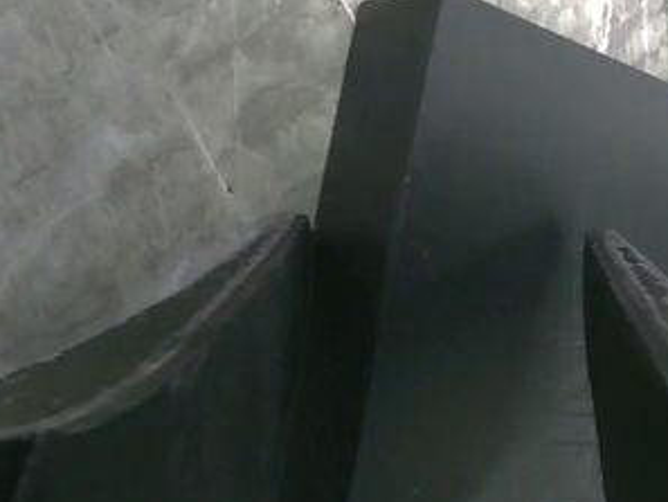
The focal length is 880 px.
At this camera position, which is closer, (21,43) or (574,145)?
(21,43)

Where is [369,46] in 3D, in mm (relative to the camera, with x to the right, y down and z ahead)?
(6, -36, 152)

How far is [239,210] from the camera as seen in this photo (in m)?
0.152

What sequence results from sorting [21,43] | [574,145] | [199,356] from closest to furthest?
[199,356]
[21,43]
[574,145]

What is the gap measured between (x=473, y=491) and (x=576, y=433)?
2.6cm

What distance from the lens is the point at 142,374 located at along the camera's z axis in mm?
90

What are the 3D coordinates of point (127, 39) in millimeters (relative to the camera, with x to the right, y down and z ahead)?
(-31, -33, 139)

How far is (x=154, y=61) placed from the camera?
0.464ft

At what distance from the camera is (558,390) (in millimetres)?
158

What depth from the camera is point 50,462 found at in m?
0.065

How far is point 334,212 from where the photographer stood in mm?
151

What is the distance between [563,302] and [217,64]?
2.87 inches

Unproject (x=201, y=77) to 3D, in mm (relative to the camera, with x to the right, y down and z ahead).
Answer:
(-21, -28, 146)

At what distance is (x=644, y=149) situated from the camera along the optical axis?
16.4 cm

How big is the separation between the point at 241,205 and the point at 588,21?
0.093 m

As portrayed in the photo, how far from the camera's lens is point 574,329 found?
15.9cm

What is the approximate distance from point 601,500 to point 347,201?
0.077m

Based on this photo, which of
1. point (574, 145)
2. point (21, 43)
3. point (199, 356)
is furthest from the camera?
point (574, 145)

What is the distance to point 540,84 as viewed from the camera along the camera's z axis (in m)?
0.147

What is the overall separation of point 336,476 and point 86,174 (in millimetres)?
58
